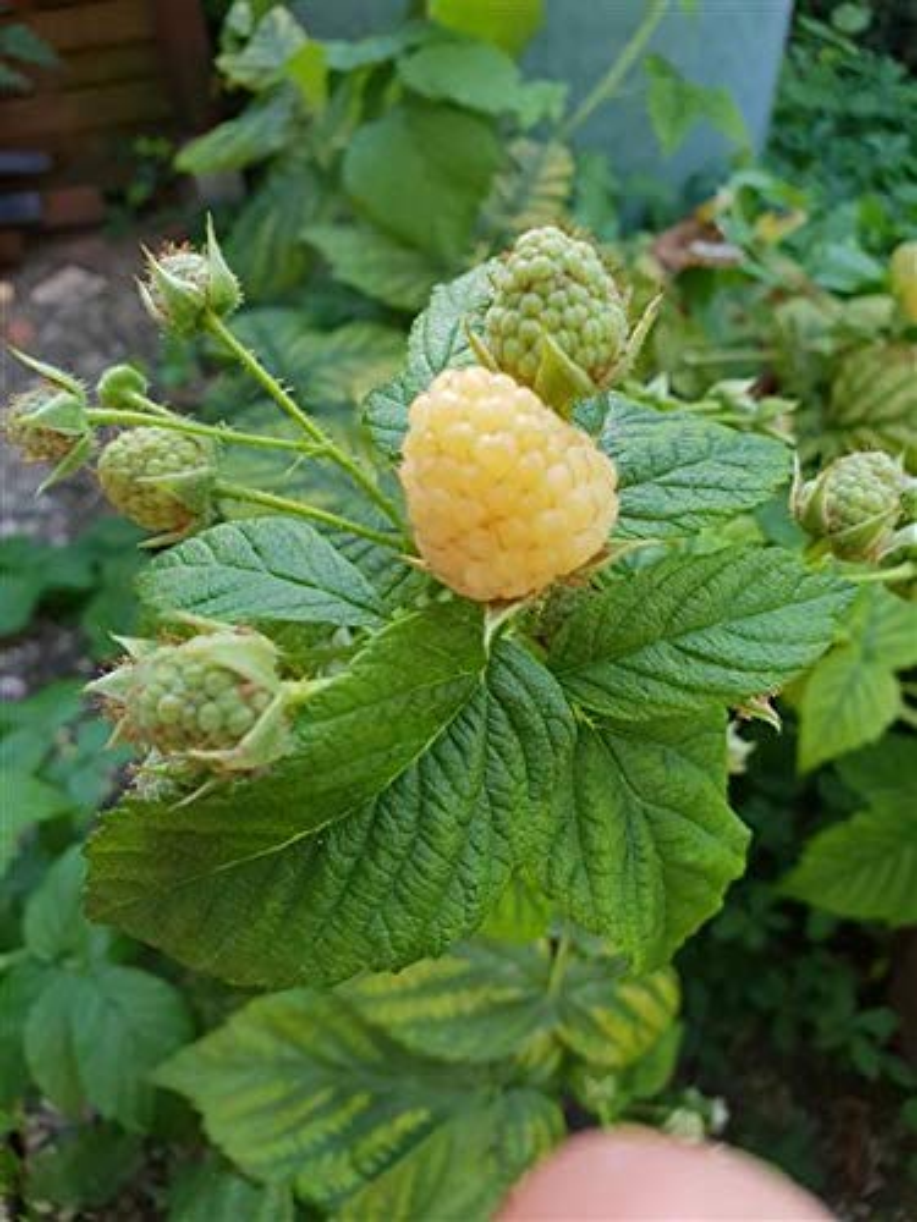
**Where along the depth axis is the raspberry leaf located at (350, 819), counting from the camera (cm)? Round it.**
24 centimetres

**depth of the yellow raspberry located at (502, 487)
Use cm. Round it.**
22 centimetres

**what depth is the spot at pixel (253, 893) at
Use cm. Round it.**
24 centimetres

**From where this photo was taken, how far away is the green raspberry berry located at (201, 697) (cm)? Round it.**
22 centimetres

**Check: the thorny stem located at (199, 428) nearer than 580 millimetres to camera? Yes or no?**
yes

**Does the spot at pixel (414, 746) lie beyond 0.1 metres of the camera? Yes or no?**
yes

